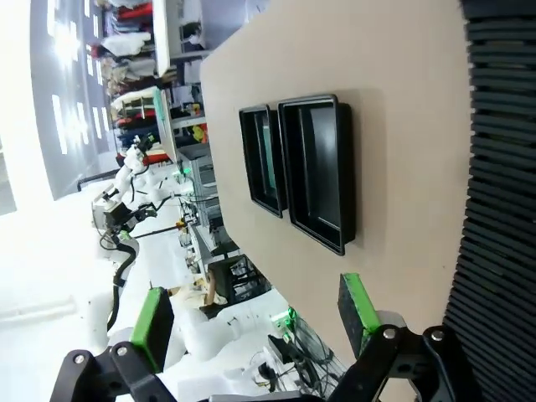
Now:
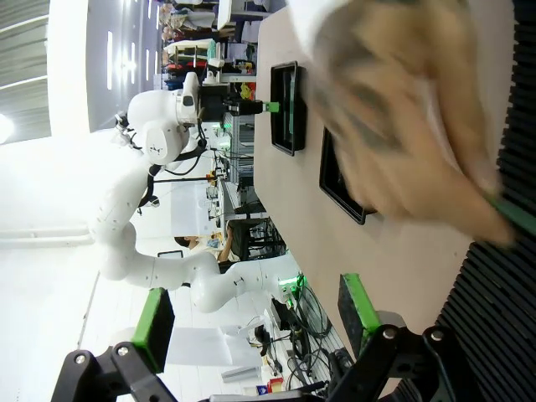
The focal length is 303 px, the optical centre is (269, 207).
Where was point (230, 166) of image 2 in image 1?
[198, 210]
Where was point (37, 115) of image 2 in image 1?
[0, 191]
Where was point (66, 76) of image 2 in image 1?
[21, 147]
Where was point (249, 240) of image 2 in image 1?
[232, 279]
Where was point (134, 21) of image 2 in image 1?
[77, 80]
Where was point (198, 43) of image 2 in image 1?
[143, 94]
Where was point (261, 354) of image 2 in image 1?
[270, 391]
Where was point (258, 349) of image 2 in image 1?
[266, 387]
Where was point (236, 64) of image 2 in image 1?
[184, 107]
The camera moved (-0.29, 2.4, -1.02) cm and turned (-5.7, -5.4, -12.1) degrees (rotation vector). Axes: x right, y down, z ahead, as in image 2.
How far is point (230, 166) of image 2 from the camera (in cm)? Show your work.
Match in image 1: (198, 210)
Lens distortion: small
With the camera's turn undone = (198, 210) rotated by (5.7, 5.4, 12.1) degrees = (231, 168)
Parallax in y = 168 − 166 = 2 px, too small to triangulate
Estimated depth ≈ 259.2 cm
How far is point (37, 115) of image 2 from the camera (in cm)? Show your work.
Match in image 1: (0, 191)
Lens distortion: too large to triangulate
Estimated depth ≈ 330.4 cm
